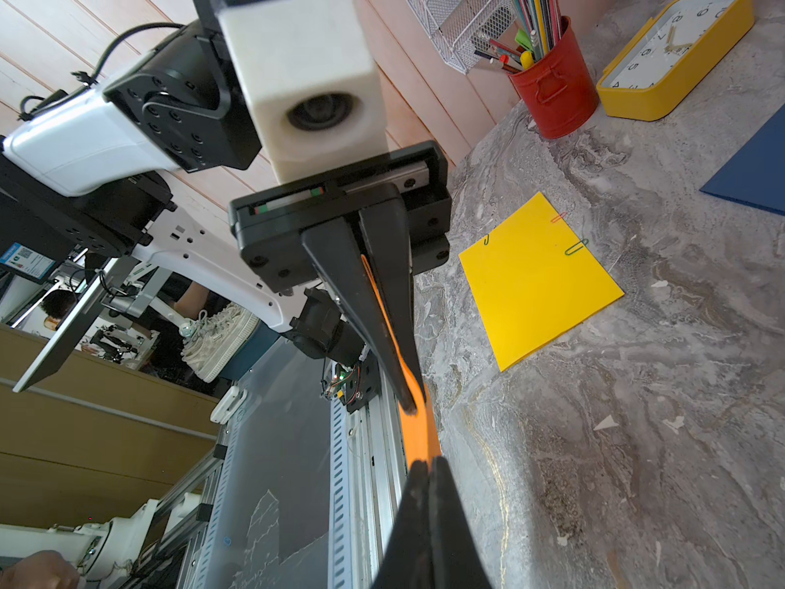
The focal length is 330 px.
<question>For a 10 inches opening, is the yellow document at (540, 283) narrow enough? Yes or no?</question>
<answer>Yes</answer>
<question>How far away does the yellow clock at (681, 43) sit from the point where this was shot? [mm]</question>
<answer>~381 millimeters</answer>
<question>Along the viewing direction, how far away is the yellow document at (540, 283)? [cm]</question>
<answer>~40.3 centimeters</answer>
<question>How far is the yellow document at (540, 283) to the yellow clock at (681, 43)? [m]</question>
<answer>~0.303 meters</answer>
